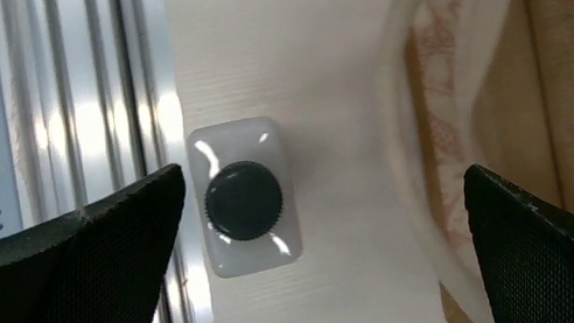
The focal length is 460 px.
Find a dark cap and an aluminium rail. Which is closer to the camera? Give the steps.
Dark cap: at (244, 199), depth ~ 20.4 cm
Aluminium rail: at (65, 60), depth ~ 35.9 cm
Comparison: 20.4 < 35.9
Closer to the camera: dark cap
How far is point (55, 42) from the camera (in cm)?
35.9
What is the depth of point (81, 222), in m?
0.095
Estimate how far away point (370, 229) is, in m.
0.390
